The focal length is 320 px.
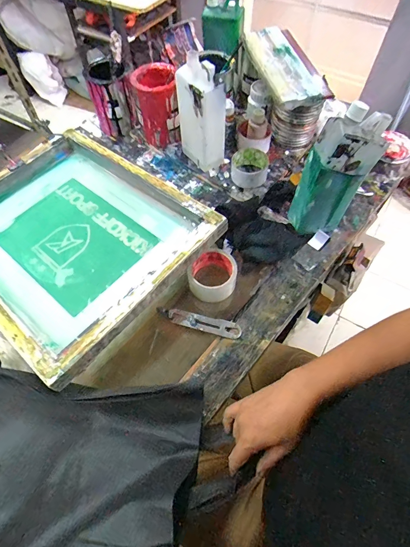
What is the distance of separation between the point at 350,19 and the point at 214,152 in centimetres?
181.5

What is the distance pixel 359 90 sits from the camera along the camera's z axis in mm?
2193

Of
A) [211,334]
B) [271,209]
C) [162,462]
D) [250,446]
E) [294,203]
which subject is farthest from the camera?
[271,209]

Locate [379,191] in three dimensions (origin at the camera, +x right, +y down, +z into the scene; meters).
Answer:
(0.409, -0.191, 0.739)

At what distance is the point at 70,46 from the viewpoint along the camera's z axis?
6.896 feet

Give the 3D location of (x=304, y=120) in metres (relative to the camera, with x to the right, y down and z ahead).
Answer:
(0.225, -0.347, 0.717)

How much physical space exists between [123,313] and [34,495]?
0.905ft

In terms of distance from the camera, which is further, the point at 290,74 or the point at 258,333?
the point at 290,74

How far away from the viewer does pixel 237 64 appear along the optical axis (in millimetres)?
775

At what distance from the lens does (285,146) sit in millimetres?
775

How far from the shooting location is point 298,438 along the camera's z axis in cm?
40.8

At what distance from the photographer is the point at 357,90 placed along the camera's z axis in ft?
7.192

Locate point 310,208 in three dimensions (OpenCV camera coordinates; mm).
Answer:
(211, -129, 630)

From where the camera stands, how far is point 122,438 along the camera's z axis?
0.484 m

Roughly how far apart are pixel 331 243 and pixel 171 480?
1.703ft

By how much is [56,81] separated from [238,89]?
200.5cm

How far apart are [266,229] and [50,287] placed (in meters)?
0.447

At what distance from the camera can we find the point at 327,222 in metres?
0.662

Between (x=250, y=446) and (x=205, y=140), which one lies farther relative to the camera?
(x=205, y=140)

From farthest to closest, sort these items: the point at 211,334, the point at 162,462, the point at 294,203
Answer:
the point at 294,203, the point at 211,334, the point at 162,462

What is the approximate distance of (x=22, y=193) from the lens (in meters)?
0.721

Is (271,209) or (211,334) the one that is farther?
(271,209)

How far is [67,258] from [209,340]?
1.062 ft
